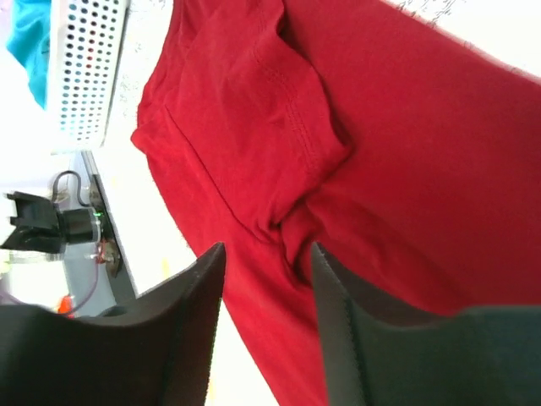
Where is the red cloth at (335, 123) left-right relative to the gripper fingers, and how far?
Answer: 3.7 centimeters right
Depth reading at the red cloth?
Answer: 18.6 centimeters
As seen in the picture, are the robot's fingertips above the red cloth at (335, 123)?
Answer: no
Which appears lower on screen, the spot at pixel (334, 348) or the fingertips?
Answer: the spot at pixel (334, 348)
